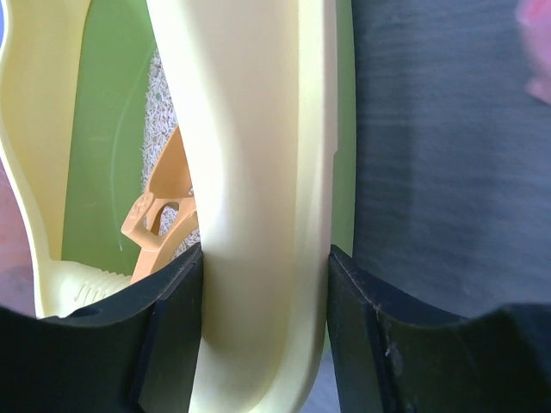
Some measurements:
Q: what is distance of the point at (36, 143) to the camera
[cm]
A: 28.5 centimeters
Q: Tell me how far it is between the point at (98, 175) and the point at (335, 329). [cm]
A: 28.7 centimeters
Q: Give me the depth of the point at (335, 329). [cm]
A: 12.1 centimeters
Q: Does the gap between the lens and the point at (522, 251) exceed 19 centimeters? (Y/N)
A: N
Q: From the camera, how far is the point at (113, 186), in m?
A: 0.329 meters
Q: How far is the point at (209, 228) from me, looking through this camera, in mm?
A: 126 millimeters
